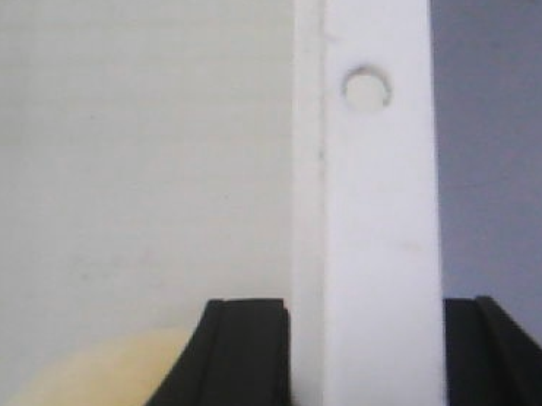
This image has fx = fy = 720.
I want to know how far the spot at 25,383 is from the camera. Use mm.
317
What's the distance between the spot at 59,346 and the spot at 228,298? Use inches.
2.9
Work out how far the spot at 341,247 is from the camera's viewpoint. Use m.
0.086
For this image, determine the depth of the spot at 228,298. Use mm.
316
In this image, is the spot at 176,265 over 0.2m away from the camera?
yep
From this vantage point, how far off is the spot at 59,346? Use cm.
32.3
